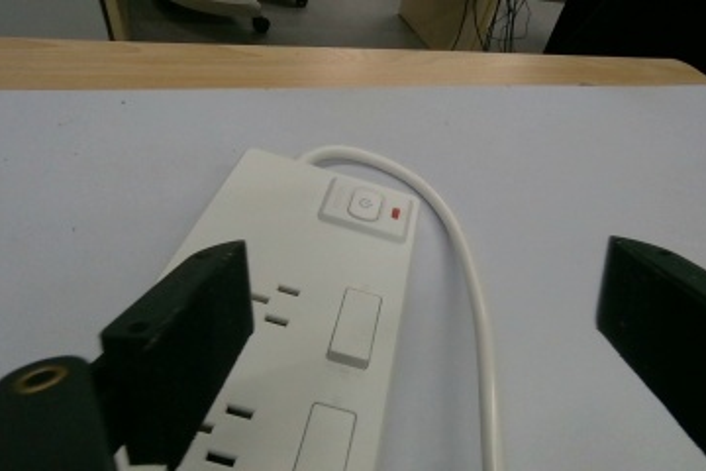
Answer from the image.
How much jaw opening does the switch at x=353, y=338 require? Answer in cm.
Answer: Around 1.3 centimeters
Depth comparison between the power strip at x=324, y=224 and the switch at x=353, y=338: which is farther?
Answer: The power strip
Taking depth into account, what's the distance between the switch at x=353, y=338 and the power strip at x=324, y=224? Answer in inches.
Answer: Around 2.1 inches
